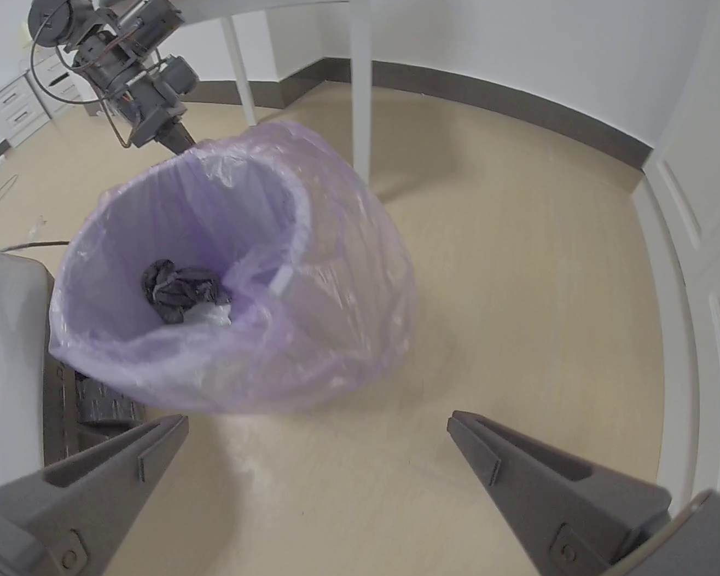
* **the point at (395, 181) depth:** 58.3 cm.
* **farther target (the point at (373, 91), the point at (324, 184)):** The point at (373, 91).
* **the point at (204, 518) compared to the point at (525, 230), nearer:** The point at (204, 518).
